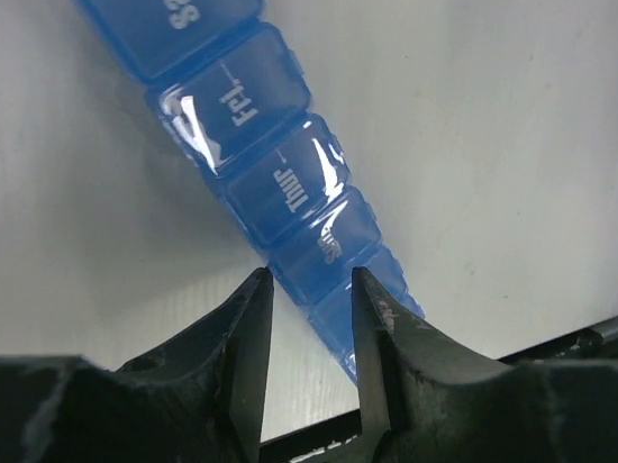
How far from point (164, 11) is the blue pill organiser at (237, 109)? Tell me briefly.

Straight line: 2.9 cm.

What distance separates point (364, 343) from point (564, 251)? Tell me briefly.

22.2 cm or so.

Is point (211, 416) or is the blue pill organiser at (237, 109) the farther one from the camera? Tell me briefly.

The blue pill organiser at (237, 109).

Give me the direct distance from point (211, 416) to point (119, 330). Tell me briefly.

Approximately 9.4 cm.

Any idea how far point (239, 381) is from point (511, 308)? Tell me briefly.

roughly 22.2 cm

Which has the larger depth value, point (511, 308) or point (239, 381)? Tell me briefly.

Point (511, 308) is the more distant one.

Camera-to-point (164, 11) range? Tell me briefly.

Point (164, 11) sits about 10.3 cm away.

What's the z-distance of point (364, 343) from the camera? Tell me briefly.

The camera is 10.4 cm from point (364, 343).

